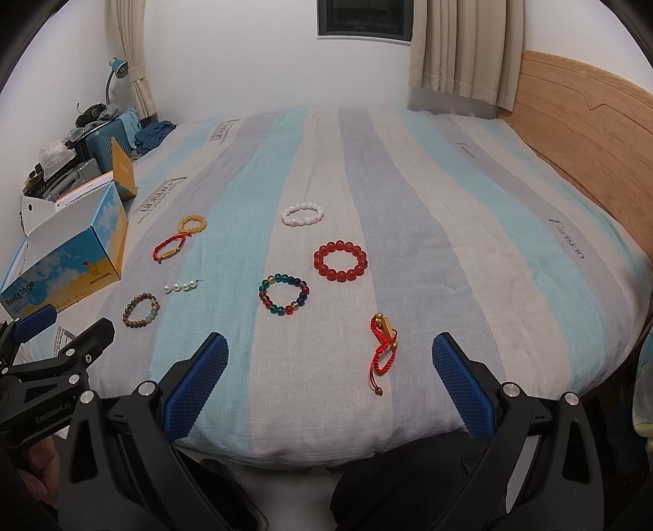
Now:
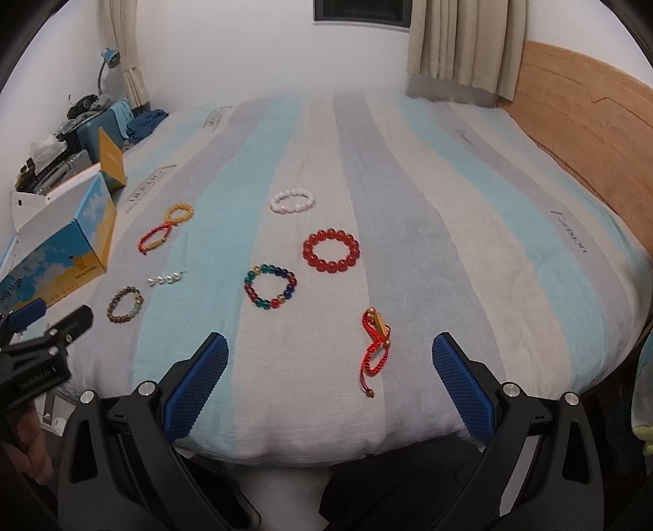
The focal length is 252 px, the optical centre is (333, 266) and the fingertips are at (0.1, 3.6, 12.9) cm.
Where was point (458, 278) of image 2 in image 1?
[458, 283]
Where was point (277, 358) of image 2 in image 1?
[291, 360]
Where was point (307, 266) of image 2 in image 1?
[318, 276]
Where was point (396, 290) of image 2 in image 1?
[397, 291]
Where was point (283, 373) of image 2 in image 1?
[297, 374]
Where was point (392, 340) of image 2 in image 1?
[398, 342]
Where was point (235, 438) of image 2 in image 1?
[250, 437]
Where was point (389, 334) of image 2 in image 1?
[396, 337]
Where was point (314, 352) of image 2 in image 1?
[326, 354]
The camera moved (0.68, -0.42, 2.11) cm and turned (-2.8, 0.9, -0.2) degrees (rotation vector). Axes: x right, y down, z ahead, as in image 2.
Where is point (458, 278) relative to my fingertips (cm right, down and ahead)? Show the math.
In image 1: (458, 283)
Lens distortion: small
Without the rotation = (458, 283) rotated by (2.8, -0.9, 0.2) degrees = (453, 271)
Parallax in y = 271 - 278 = -7 px, too small to triangulate
Estimated depth ≈ 30.8 cm
Right of the camera ≈ 16.7 cm
Down from the camera ≈ 1.6 cm
Offset = (right, down, depth) - fingertips = (16.7, 1.6, 30.8) - (0.1, 3.6, 12.9) = (16.6, -2.0, 17.9) cm
Is that point where the fingertips would close? no
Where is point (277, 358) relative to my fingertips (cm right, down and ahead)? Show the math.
In image 1: (291, 360)
Lens distortion: small
Without the rotation = (291, 360) rotated by (2.8, -0.9, 0.2) degrees = (287, 346)
Parallax in y = 346 - 358 = -12 px
Pixels from centre = 346 - 266 = 80 px
Depth = (focal length × move down - pixels from centre × move ahead) / parallax = (252 × (-0.42) - 80 × 2.11) / (-12) = (-105.84 - 168.8) / (-12) = -274.64 / (-12) = 22.9 cm
Right of the camera ≈ -5.4 cm
Down from the camera ≈ 8.9 cm
Offset = (right, down, depth) - fingertips = (-5.4, 8.9, 22.9) - (0.1, 3.6, 12.9) = (-5.5, 5.3, 10.0) cm
Is that point where the fingertips would close? no
